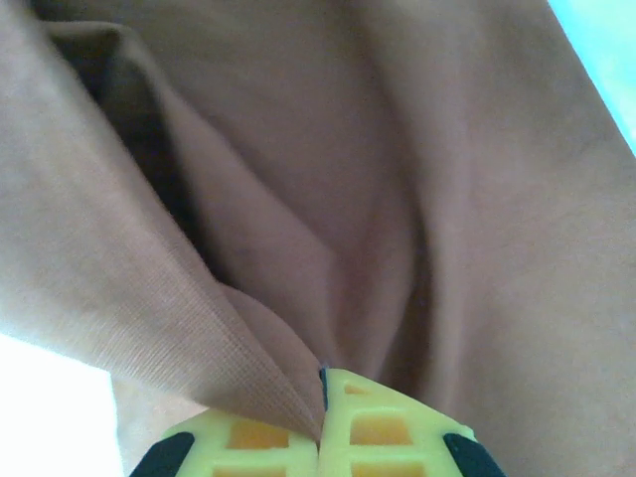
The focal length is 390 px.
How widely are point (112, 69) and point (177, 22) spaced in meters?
0.03

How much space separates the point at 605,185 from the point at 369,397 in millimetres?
138

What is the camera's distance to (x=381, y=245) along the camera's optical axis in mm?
151

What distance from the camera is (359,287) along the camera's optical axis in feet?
0.50

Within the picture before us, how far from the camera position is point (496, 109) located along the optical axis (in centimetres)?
14.7

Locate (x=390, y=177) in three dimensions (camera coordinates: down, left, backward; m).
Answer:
(-0.025, -0.027, -0.147)

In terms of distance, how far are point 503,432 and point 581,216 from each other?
9.7 centimetres

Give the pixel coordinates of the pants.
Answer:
(239,339)

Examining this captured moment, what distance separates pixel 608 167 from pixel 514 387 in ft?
0.32

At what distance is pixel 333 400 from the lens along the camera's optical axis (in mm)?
75

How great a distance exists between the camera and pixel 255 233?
0.461 ft

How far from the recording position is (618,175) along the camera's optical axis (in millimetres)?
150

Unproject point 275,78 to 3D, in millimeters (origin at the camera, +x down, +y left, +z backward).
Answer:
(-58, 15, -138)

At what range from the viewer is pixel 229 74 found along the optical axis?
13.6 cm

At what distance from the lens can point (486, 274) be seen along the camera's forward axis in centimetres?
15.9
